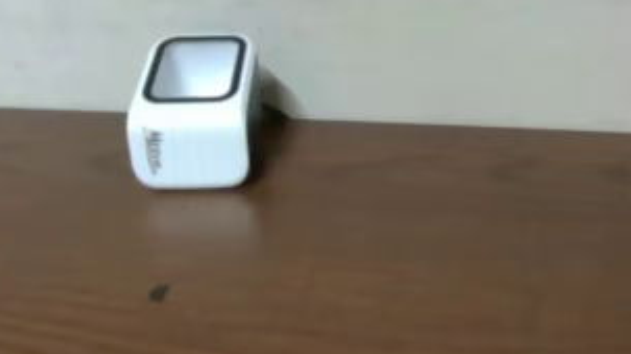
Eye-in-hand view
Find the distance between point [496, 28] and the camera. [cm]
around 55.9 cm
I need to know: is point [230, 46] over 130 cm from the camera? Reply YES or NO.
NO
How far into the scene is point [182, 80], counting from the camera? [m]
around 0.546 m
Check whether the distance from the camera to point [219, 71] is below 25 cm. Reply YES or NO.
NO
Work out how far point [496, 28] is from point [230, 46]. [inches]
around 8.6 in
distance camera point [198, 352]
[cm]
around 36.7 cm
